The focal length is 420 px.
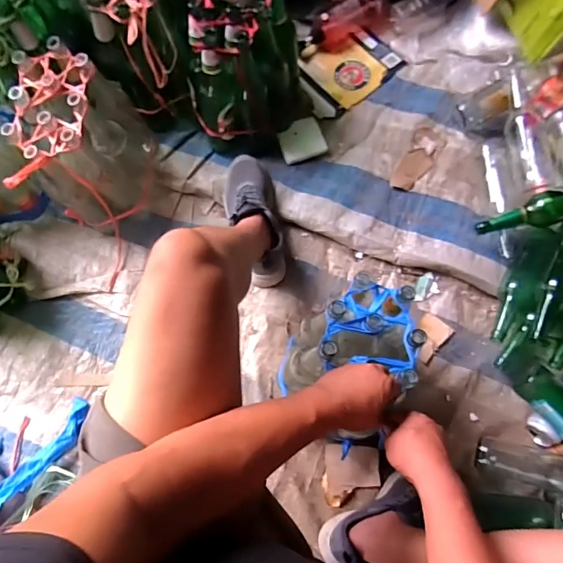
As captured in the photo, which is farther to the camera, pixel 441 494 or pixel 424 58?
pixel 424 58

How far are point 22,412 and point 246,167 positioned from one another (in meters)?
0.686

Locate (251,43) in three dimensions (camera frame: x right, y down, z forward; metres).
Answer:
(-0.056, -0.412, 0.811)

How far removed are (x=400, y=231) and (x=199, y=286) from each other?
2.137ft

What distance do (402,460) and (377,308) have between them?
242 millimetres

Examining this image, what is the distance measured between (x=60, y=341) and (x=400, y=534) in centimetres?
75.7

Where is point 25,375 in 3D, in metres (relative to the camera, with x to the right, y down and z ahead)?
(-0.535, 0.199, 0.819)

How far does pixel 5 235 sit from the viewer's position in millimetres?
946

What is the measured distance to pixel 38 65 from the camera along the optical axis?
2.605 ft

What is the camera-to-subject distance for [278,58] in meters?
0.884

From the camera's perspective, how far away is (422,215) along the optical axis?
972 millimetres

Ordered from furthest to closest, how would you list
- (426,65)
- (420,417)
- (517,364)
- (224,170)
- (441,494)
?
(426,65)
(224,170)
(517,364)
(420,417)
(441,494)

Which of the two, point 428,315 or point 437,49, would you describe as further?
point 437,49

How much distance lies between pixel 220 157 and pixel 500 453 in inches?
34.31

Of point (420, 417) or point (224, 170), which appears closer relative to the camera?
point (420, 417)

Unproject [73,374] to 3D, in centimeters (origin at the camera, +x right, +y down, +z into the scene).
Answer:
(-43.6, 19.8, 82.9)

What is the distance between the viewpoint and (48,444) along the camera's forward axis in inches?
30.13

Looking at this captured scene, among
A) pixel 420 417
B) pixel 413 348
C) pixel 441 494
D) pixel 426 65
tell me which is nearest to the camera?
pixel 441 494

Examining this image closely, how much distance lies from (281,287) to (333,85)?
0.509 m

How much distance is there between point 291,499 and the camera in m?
0.747

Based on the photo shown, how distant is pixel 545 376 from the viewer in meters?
0.779

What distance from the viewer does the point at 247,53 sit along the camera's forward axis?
81.7 centimetres

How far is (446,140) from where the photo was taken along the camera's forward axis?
1.042 metres
